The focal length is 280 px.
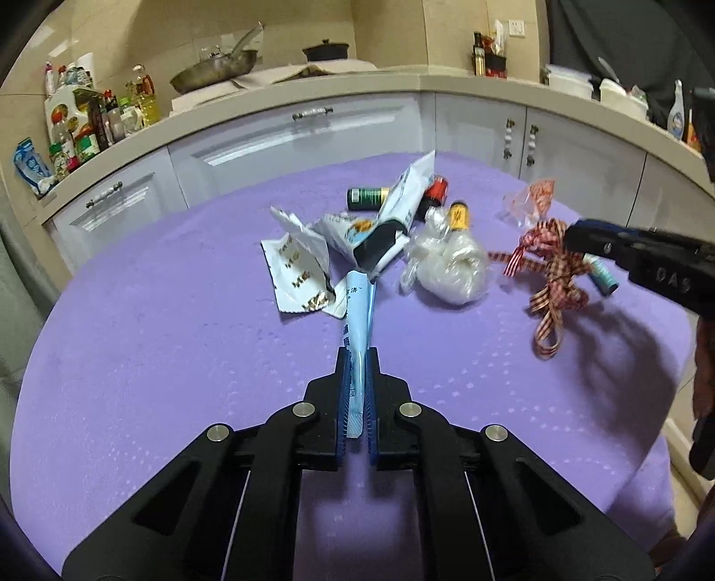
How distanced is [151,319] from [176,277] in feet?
0.194

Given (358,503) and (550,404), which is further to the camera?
(550,404)

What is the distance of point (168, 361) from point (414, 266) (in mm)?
193

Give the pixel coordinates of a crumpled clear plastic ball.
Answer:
(447,264)

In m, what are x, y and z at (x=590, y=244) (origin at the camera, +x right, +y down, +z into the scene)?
(0.138, -0.027, 0.121)

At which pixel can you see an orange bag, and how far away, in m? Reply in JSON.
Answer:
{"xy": [532, 201], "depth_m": 0.230}

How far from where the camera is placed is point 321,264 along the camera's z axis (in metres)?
0.189

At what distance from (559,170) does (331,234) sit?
68.1 centimetres

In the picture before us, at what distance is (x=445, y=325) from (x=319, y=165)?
720 mm

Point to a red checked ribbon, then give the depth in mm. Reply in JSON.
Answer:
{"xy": [554, 277], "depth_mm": 154}

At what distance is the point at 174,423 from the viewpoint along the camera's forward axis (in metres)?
0.125

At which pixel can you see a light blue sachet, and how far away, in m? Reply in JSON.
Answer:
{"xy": [358, 309], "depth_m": 0.140}

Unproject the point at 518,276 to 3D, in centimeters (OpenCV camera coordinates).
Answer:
(12.7, -1.0, 19.5)

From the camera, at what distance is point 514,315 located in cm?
16.8

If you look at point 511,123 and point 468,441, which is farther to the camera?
point 511,123

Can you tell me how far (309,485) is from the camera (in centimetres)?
10.4

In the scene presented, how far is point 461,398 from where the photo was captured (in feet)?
0.430

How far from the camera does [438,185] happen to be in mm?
280

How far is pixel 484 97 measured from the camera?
0.589 m

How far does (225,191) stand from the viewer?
25.33 inches

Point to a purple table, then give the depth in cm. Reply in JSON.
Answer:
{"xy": [157, 358], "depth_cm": 16.3}

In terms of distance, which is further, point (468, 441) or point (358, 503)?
point (358, 503)
